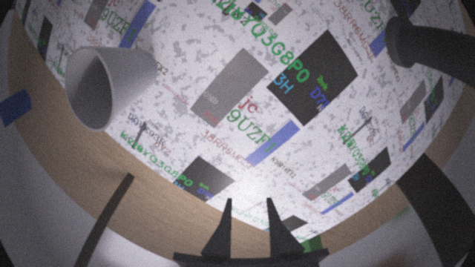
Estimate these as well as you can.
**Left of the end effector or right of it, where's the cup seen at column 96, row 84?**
Should be left.

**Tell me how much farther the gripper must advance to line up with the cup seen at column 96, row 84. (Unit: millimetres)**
60 millimetres along the approach axis.

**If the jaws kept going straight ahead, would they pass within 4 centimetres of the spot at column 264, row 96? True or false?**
false

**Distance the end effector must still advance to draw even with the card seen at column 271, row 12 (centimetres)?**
11.2 centimetres from the fingertips.

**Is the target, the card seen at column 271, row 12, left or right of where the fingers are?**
I'm going with right.

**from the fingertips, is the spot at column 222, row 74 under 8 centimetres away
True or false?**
false

